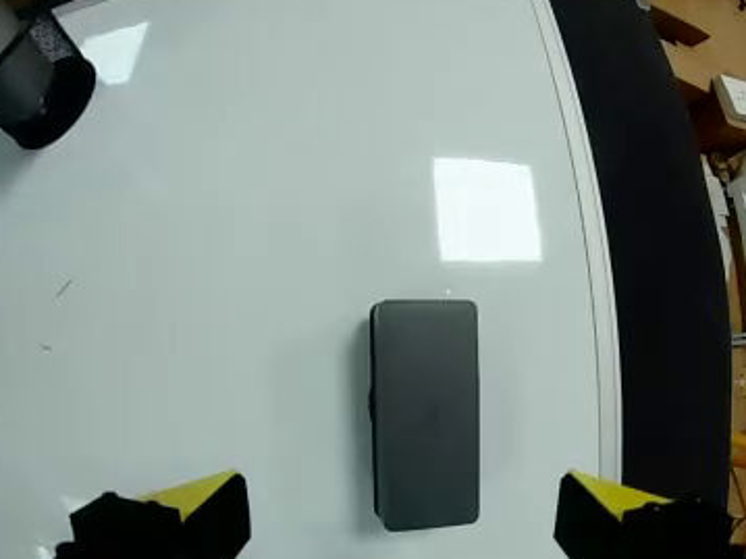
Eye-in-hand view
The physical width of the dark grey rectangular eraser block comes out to 47 millimetres.
